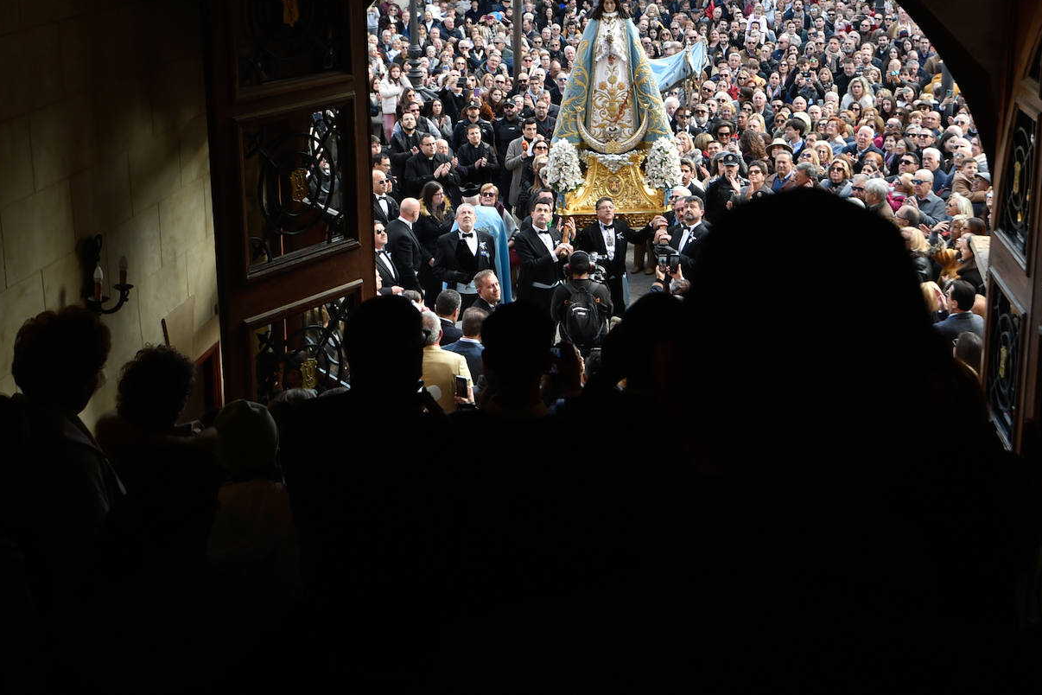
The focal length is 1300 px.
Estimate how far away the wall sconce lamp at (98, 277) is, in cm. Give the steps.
Edges: (99, 234), (102, 315)
Physical span ≈ 31.1 cm
Apparent span = √((102 − 99)² + (315 − 234)²) = 81 px
Depth = focal length × physical span ÷ apparent span = 1300 × 31.1 ÷ 81 = 499.1 cm
